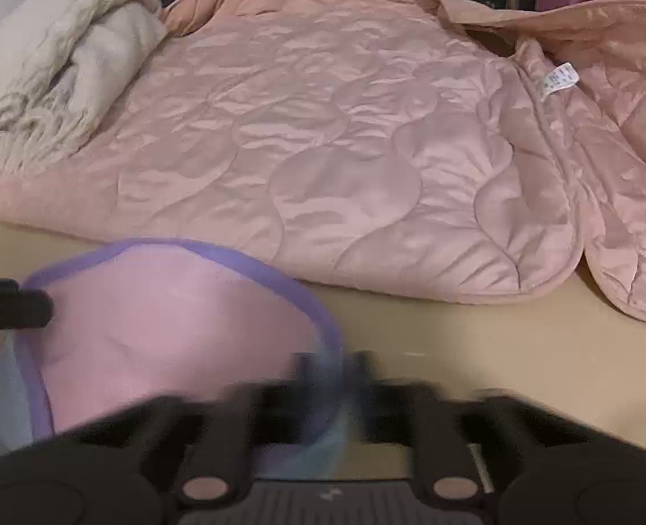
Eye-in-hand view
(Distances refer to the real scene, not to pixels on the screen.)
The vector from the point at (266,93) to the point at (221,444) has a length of 33 cm.
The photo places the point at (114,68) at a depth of 33 cm.
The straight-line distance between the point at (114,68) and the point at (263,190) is 23 cm.
